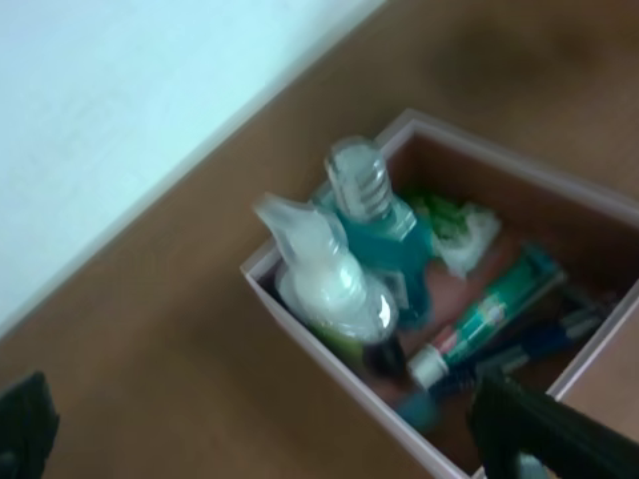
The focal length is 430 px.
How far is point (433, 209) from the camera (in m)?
0.377
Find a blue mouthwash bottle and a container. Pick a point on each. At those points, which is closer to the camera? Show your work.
Blue mouthwash bottle: at (388, 233), depth ~ 25.6 cm
Container: at (613, 241), depth ~ 28.6 cm
Comparison: 25.6 < 28.6
Closer: blue mouthwash bottle
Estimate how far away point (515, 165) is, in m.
0.310
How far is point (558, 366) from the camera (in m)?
0.303
